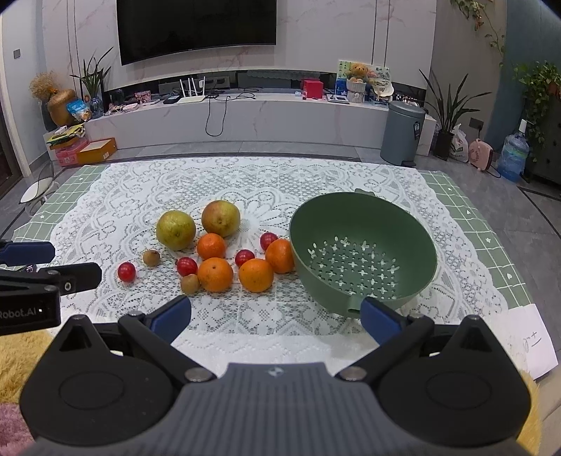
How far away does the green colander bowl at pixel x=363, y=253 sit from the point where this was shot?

Roughly 408 millimeters.

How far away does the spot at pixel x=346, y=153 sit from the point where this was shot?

Roughly 1691 millimeters.

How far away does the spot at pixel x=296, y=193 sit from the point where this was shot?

Roughly 538 millimeters.

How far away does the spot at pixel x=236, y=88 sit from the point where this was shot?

Roughly 1807 millimeters.

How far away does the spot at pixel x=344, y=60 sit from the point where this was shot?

Roughly 1572 millimeters.

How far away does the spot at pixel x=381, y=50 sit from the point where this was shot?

Roughly 1476 millimeters.

